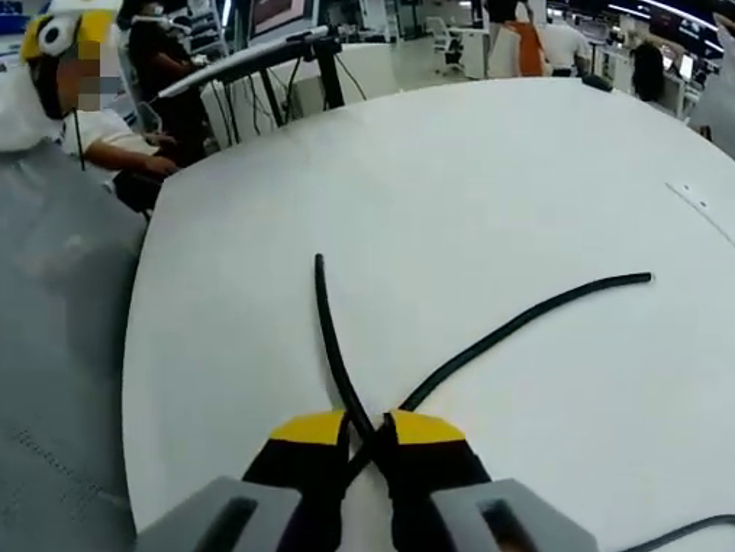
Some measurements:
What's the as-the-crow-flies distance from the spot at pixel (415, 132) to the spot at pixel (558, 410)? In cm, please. My estimate is 33.3 cm.
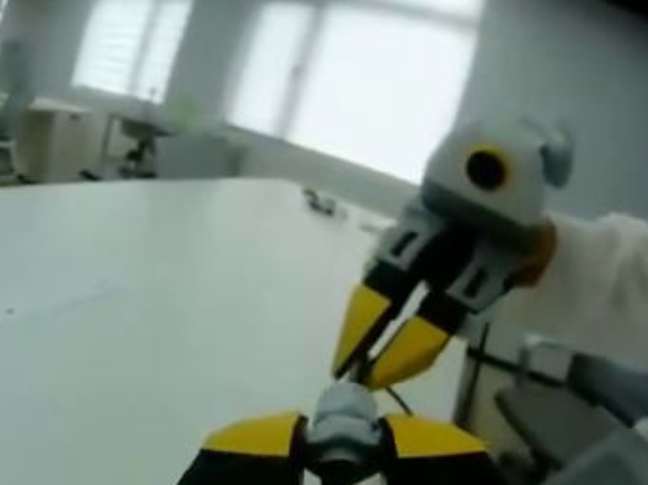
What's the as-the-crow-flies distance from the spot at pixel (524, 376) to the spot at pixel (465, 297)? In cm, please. My estimate is 133.1 cm.
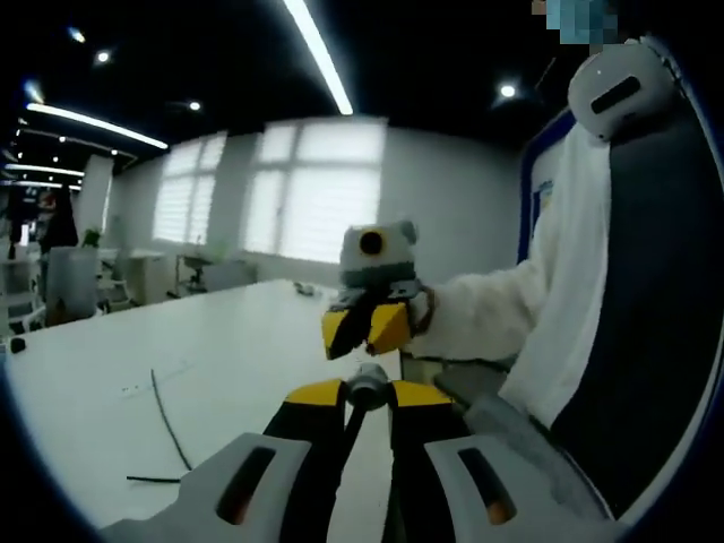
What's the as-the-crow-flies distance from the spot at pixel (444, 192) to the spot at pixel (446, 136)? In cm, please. My estimate is 70.9 cm.
